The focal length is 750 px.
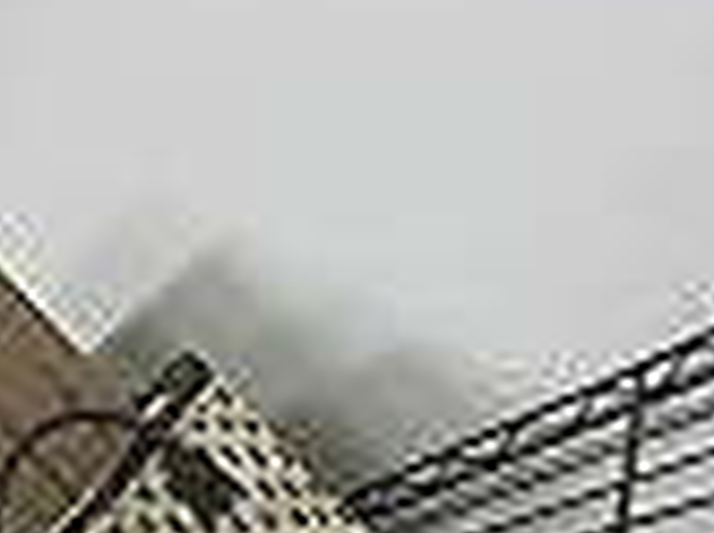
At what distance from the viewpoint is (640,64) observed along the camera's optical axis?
1.424ft

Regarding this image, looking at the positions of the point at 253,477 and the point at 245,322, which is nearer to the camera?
the point at 253,477

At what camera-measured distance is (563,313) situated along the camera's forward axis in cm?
50.6

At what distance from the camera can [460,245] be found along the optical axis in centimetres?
51.9

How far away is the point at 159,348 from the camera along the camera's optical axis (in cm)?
66.8

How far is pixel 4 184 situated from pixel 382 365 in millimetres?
388

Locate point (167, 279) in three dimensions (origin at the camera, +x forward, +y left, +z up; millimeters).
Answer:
(633, 163, -11)

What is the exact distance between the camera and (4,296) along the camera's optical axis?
0.46 m

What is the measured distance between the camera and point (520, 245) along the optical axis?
50.2 cm

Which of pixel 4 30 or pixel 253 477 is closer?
pixel 253 477

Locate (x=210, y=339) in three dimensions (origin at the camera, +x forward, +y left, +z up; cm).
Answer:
(63.9, 12.7, -6.3)

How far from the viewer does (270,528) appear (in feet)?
1.39

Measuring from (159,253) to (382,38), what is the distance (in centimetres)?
26.7

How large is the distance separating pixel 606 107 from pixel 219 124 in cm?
26.6

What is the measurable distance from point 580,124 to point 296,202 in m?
0.20

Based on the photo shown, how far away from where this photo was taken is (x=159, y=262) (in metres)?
0.63

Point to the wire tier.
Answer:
(606, 477)
